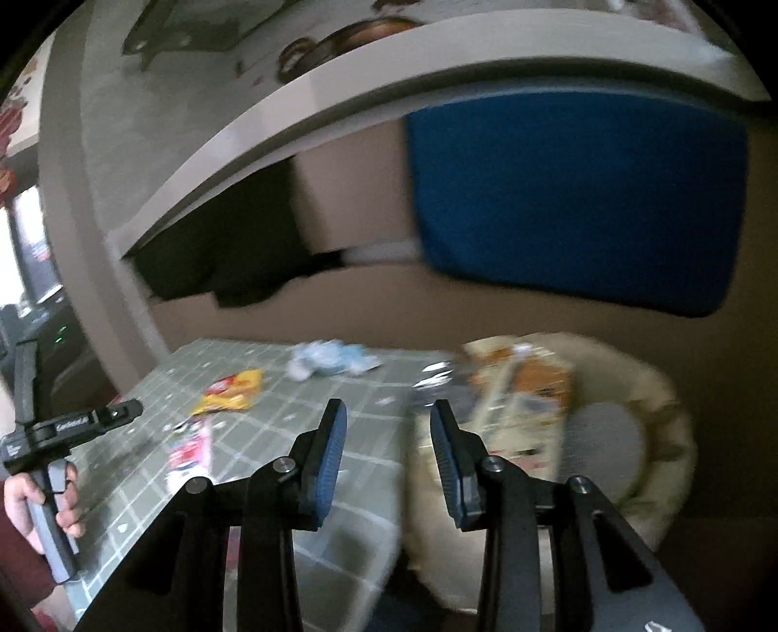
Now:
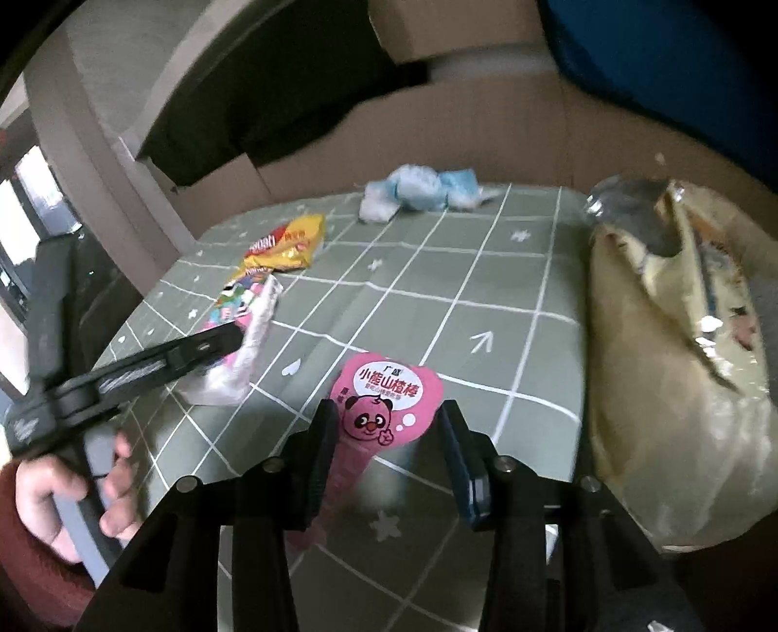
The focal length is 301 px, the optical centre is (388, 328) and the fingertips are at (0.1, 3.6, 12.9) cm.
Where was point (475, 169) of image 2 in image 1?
[366, 343]
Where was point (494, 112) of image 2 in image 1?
[382, 295]
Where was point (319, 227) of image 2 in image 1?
[260, 378]
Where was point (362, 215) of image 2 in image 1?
[287, 375]
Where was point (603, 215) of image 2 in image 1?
[434, 387]
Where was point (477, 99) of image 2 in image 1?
[370, 285]
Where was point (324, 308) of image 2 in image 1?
[254, 445]
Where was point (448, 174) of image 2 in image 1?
[347, 347]
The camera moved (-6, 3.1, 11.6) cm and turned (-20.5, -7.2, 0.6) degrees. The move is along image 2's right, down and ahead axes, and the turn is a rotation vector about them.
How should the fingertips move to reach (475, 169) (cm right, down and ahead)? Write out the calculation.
Match in image 1: (366, 343)
Lens distortion: too large to triangulate
Depth by eye: about 26.4 cm
Right of the camera: about 8.8 cm
Down from the camera: about -16.0 cm
From the fingertips = (right, down, depth) - fingertips = (8.8, -16.0, 26.4) - (0.1, 3.6, 12.9) = (8.7, -19.6, 13.5) cm
Between the fingers? no
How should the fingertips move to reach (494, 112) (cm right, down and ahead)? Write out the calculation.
Match in image 1: (382, 295)
Lens distortion: too large to triangulate
Depth by eye: about 20.7 cm
Right of the camera: about 9.5 cm
Down from the camera: about -19.5 cm
From the fingertips = (right, down, depth) - fingertips = (9.5, -19.5, 20.7) - (0.1, 3.6, 12.9) = (9.4, -23.1, 7.8) cm
Between the fingers? no
